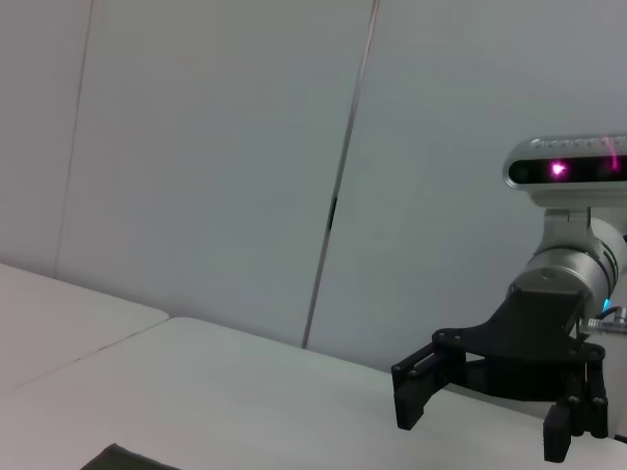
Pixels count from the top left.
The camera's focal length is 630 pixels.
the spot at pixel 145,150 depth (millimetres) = 830
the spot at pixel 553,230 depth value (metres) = 0.444
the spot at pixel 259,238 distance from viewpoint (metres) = 0.797
